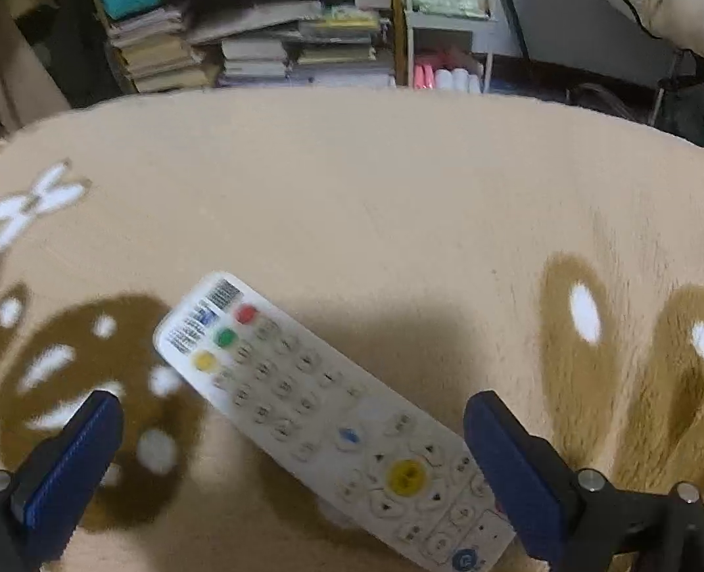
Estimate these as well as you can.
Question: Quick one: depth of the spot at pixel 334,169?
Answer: 21 cm

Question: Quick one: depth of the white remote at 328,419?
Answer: 13 cm

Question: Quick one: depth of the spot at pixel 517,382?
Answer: 14 cm

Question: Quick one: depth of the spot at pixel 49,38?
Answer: 66 cm

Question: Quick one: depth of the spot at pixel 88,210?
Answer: 20 cm

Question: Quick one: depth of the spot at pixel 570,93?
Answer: 97 cm

